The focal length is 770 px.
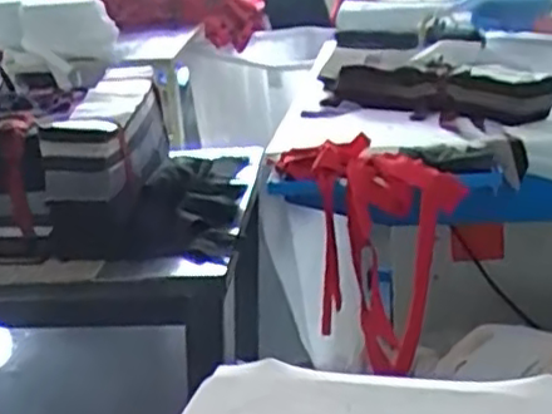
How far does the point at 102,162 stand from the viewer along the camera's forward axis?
1010mm

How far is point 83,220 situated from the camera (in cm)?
103.3

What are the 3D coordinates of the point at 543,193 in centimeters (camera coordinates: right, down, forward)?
(42.1, -2.1, 121.1)

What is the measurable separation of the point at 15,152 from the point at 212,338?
1.167 feet

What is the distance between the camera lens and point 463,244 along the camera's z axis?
1711mm

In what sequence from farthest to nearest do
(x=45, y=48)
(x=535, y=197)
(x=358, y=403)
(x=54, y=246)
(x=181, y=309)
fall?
(x=45, y=48), (x=535, y=197), (x=54, y=246), (x=181, y=309), (x=358, y=403)

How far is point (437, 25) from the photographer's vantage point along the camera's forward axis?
1.868 meters

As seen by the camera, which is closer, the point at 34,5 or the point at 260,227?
the point at 260,227

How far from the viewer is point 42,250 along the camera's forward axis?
3.559 feet

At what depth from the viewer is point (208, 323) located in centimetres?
95.7

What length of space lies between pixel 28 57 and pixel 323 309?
1.409m

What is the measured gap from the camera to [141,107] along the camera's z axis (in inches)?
44.77

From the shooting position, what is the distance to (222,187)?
1.176 metres

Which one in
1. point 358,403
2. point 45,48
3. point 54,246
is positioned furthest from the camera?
point 45,48

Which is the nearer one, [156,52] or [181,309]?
[181,309]

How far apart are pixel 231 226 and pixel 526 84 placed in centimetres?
57.1

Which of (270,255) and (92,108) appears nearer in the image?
(92,108)

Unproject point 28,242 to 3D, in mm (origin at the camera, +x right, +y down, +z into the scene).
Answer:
(-346, 50, 1081)

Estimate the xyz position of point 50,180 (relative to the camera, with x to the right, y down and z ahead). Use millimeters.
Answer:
(-294, -35, 1009)

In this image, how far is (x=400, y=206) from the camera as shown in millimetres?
1122

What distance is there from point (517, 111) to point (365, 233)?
0.391m

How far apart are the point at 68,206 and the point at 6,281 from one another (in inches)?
4.92

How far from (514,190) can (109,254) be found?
607mm
